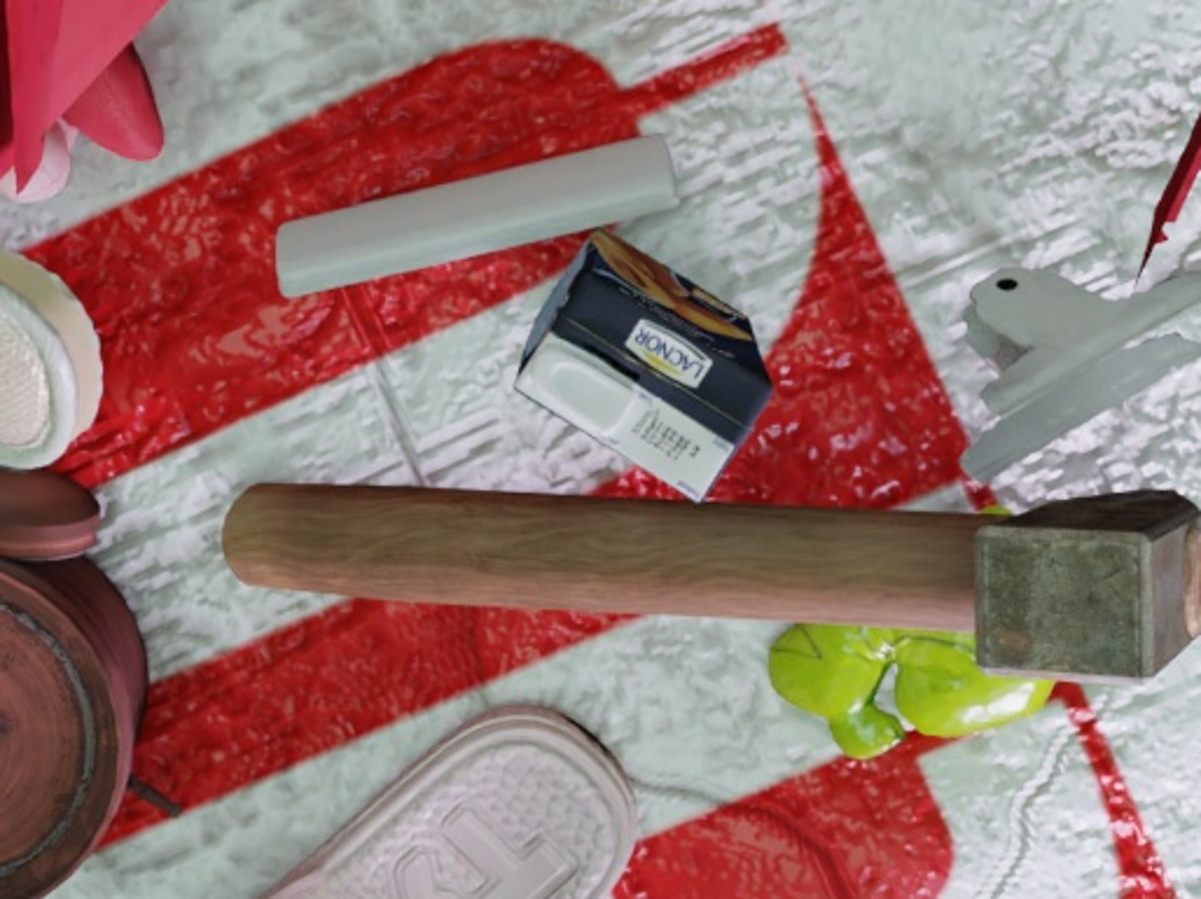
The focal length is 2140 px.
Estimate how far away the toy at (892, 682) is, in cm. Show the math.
Endpoints: (767, 675), (1051, 695)
True size ~ 9.1 cm
Size in the image = sqrt((1051 - 767)**2 + (695 - 675)**2) = 285 px
Distance from the camera = focal length * true size / size in the image = 2140 * 9.1 / 285 = 68.3 cm
